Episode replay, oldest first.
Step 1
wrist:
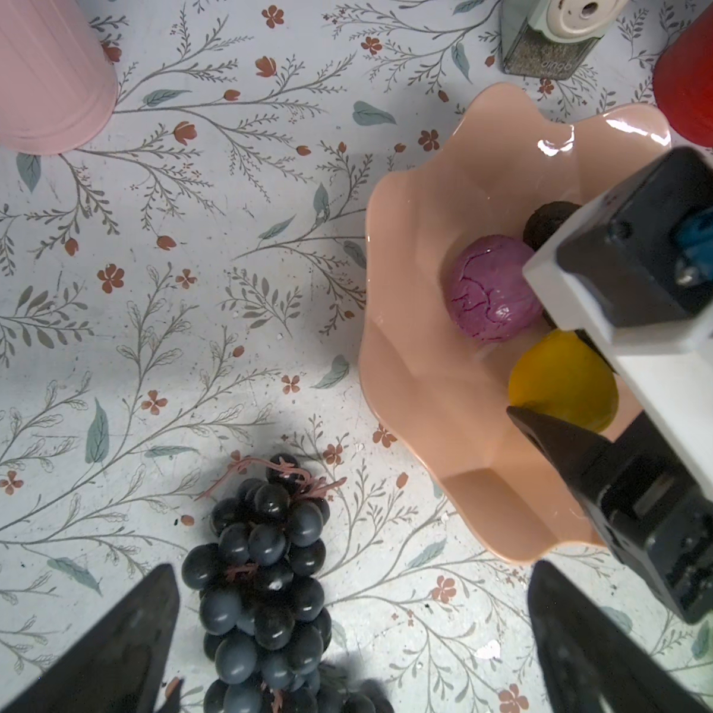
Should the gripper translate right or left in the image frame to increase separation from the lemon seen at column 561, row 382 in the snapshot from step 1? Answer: left
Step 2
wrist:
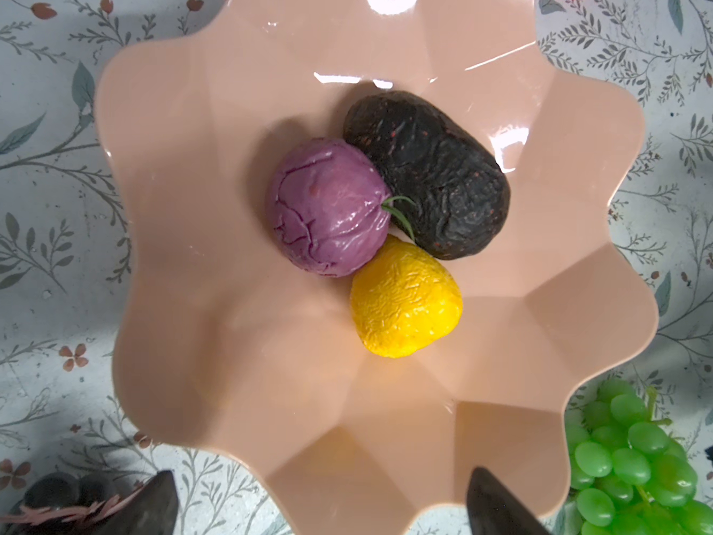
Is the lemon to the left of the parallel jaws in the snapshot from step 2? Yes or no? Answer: no
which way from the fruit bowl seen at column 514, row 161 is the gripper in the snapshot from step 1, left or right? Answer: left
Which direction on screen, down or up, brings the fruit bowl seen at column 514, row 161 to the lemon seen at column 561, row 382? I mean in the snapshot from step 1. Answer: down
